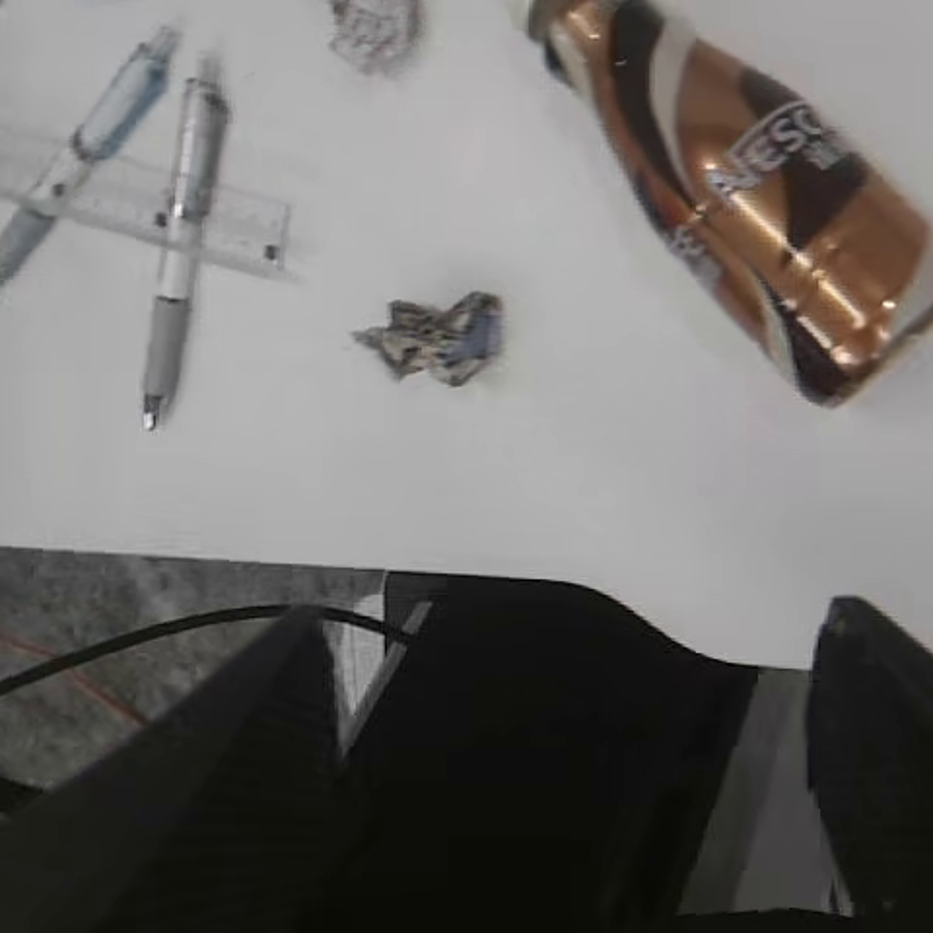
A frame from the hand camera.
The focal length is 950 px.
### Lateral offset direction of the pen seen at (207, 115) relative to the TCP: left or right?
Left.

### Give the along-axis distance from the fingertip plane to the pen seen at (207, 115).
Roughly 28.1 centimeters.

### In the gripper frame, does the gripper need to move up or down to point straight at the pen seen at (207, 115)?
Up.

